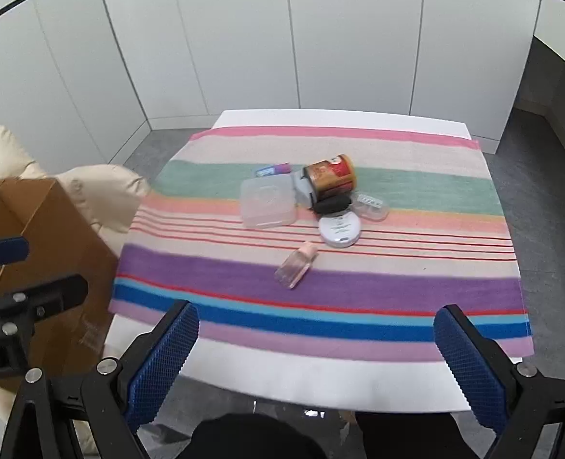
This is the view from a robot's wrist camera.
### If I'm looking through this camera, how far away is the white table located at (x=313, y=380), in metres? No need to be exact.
0.29 m.

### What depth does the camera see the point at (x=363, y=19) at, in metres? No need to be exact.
Close to 0.81 m.

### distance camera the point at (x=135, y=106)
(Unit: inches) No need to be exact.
Its depth is about 54 in.

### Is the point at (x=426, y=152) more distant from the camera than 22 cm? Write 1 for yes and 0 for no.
1

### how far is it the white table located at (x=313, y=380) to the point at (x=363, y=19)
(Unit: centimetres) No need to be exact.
roughly 106 cm

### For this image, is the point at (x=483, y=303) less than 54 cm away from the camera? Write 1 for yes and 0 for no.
1

